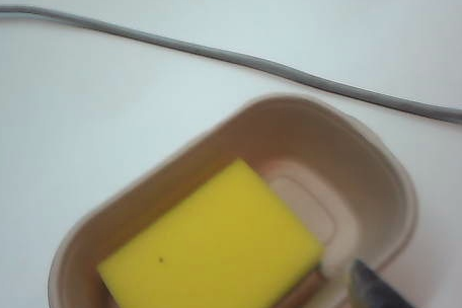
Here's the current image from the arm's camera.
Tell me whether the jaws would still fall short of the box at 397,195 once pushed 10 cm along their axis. no
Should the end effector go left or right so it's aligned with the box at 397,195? right
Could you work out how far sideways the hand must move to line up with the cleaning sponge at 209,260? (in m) 0.025 m to the right
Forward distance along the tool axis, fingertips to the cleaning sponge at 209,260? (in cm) 2.5 cm
